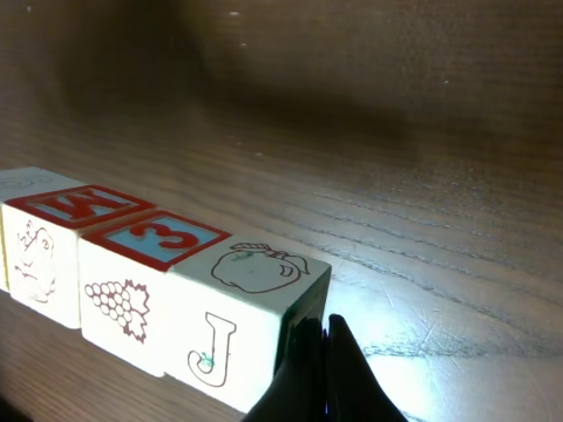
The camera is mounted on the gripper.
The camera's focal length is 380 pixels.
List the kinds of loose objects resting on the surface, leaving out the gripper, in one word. Blocks
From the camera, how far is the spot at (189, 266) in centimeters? The distance between the lens and the spot at (189, 266) is 9.7 centimetres.
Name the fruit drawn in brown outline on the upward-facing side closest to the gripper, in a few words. An apple
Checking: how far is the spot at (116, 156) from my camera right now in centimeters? Seen from the camera, the spot at (116, 156) lies at a depth of 25.4 centimetres.
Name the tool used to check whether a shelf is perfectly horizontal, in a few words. A spirit level
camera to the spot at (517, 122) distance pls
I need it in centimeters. The range from the camera to the spot at (517, 122) is 14.7 centimetres.
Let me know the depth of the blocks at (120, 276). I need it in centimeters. Along the camera's viewing axis, the blocks at (120, 276) is 10.1 centimetres out.
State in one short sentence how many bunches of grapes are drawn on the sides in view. There is one bunch of grapes.
